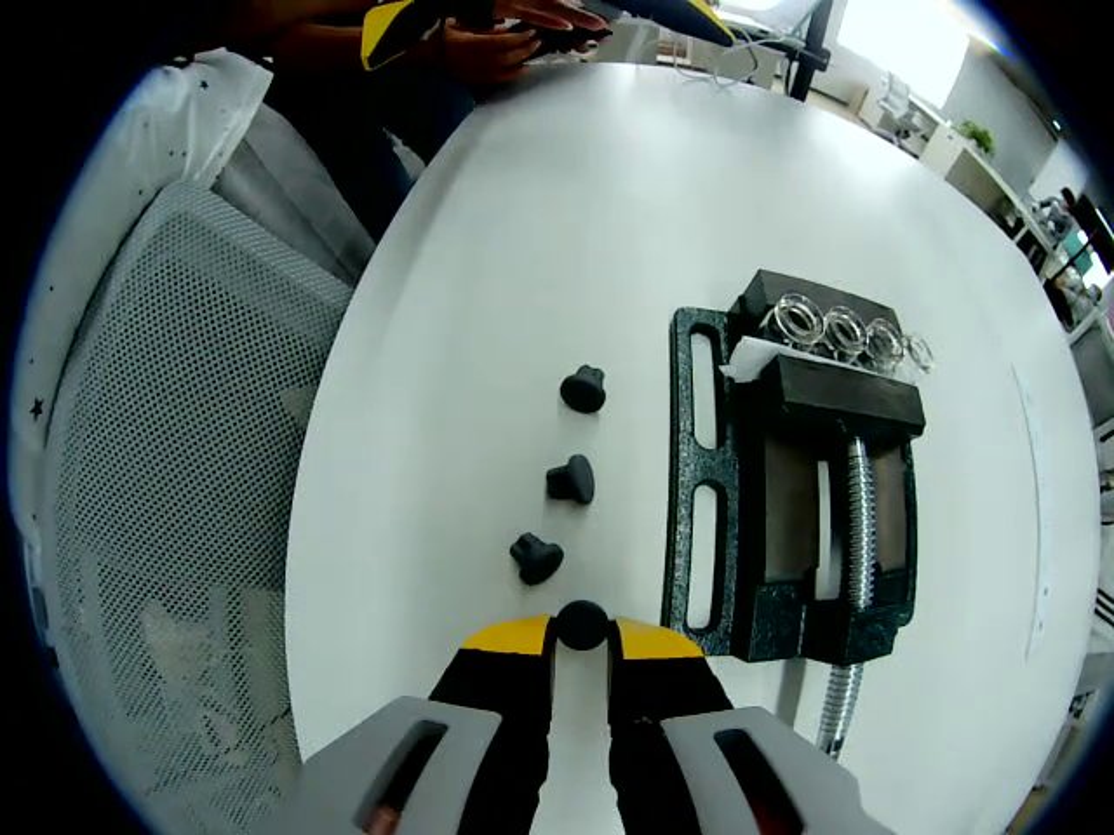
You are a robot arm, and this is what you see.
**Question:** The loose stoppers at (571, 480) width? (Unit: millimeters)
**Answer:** That'd be about 18 millimeters.

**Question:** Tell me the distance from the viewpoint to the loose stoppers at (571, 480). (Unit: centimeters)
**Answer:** Estimated at 13.2 centimeters.

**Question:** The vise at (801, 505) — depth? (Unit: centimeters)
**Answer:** Approximately 11.3 centimeters.

